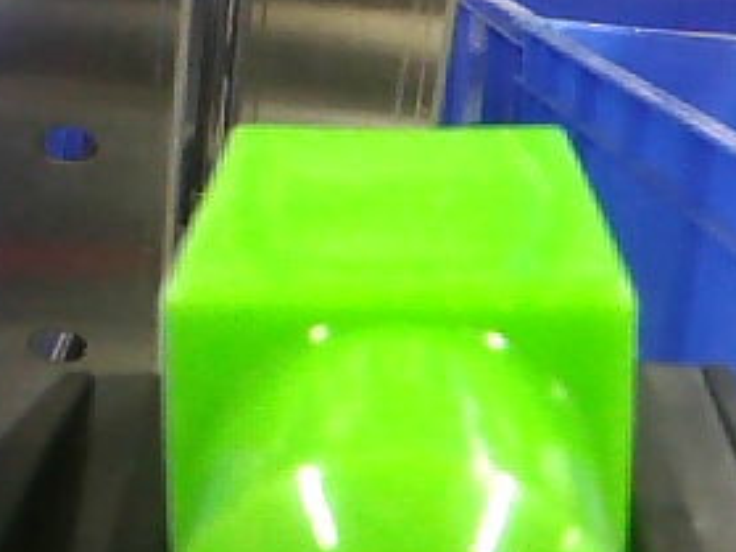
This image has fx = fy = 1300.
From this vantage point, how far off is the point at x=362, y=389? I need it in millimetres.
I'd estimate 86 mm.
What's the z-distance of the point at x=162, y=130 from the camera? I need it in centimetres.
27.6 cm from the camera.
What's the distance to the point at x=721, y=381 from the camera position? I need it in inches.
Somewhere near 4.3 in.
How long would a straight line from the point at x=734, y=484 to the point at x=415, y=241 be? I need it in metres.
My estimate is 0.029 m.
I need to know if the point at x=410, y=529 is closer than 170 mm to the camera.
yep
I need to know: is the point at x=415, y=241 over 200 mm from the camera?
nope
